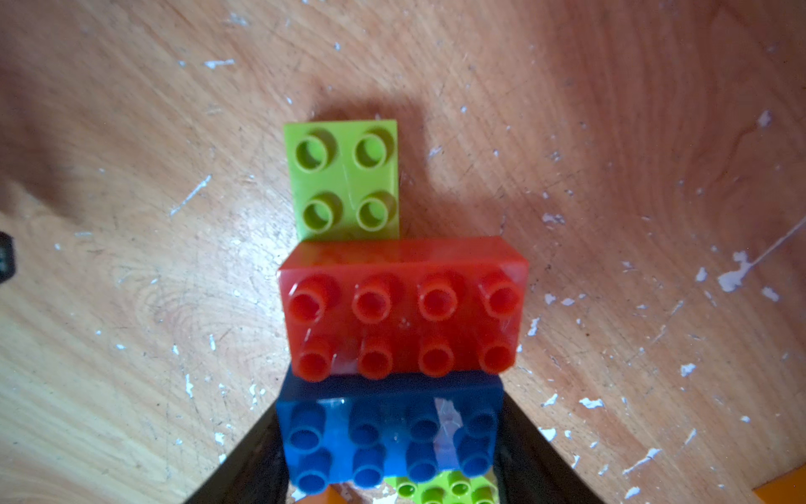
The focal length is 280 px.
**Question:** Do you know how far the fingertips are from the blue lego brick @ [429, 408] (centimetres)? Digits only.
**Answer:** 2.2

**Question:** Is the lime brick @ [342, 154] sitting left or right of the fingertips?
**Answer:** left

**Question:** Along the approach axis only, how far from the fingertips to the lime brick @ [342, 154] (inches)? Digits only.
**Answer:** 0.8

